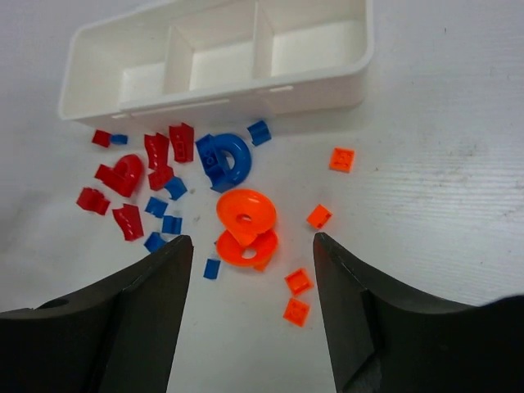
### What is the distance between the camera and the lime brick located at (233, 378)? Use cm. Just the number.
Not in view

